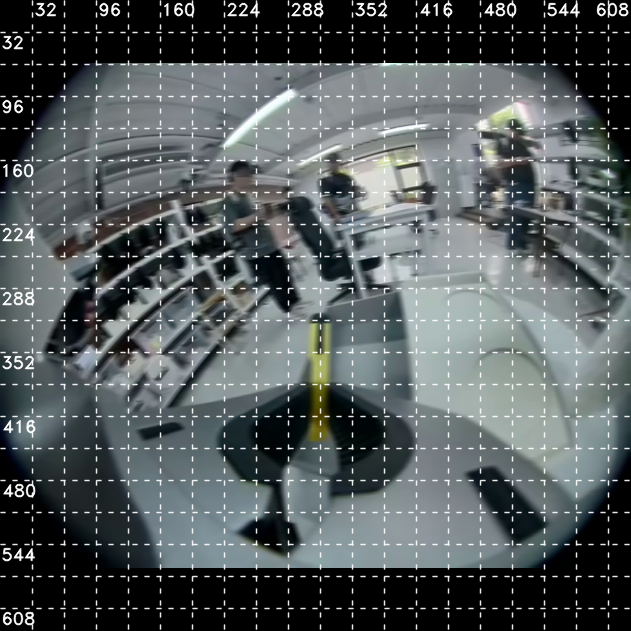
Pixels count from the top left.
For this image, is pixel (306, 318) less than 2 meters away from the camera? yes
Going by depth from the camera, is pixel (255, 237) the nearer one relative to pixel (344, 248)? no
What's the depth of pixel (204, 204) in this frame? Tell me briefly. Its depth is about 1.502 meters.
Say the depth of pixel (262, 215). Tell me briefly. The camera is 1.019 meters from pixel (262, 215).
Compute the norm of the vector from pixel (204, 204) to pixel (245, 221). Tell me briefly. Somewhere around 1.393 meters.
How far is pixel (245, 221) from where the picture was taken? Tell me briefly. Approximately 1.010 meters.
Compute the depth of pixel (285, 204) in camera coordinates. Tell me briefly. It's roughly 1.048 meters from the lens.
